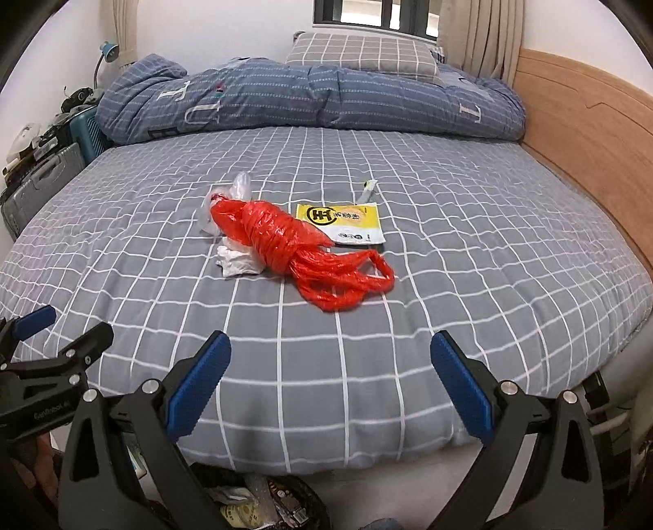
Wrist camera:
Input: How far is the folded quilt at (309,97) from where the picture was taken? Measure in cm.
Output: 65.4
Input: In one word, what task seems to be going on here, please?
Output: Tidying
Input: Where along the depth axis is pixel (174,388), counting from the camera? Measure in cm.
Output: 6.4
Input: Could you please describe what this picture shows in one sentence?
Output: A robot or hand-held gripper with blue-padded jaws faces a bed with a grey checked sheet, on which lie some plastic bags and a yellow-and-white packet, with rolled-up bedding at the far side.
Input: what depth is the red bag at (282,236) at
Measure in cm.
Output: 22.3
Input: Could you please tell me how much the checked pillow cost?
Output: I'm sorry, but the pillow's price can't be told from a photo.
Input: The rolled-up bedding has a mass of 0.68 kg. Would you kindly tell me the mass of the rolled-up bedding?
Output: The rolled-up bedding has a mass of 0.68 kg.
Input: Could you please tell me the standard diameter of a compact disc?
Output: A standard compact disc is 12 centimetres in diameter.
